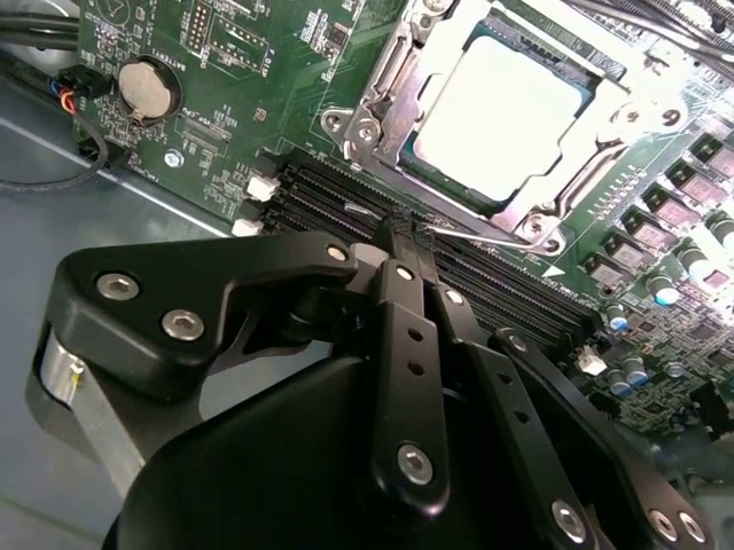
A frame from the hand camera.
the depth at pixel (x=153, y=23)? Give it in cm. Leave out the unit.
15.5

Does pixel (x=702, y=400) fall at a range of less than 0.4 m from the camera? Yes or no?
yes

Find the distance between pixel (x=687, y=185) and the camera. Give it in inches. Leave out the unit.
5.7

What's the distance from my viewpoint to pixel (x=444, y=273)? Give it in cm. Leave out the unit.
18.7

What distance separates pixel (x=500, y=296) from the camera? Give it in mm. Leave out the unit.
187

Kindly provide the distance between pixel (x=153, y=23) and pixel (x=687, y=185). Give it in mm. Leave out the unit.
187

